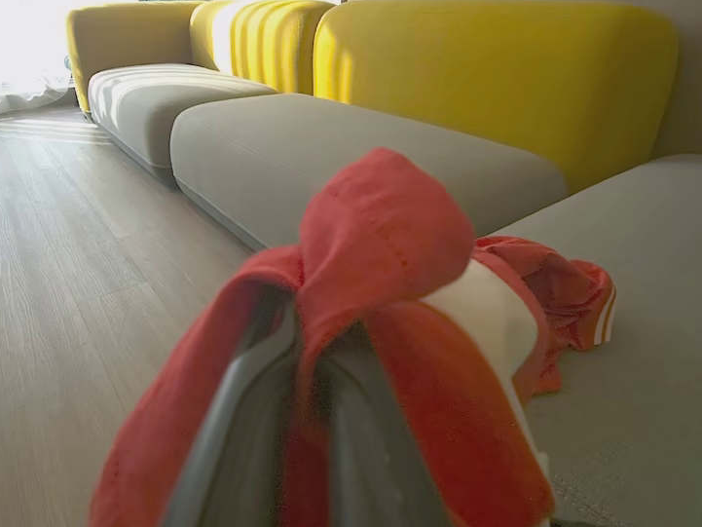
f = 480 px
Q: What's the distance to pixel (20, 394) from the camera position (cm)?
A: about 91.2 centimeters
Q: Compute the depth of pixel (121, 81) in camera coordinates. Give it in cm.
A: about 201.6 centimeters
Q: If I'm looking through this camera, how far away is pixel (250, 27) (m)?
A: about 2.001 meters
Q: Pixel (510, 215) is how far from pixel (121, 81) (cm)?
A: about 184.2 centimeters
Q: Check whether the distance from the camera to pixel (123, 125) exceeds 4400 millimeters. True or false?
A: false
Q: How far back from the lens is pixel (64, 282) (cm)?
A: about 124.5 centimeters
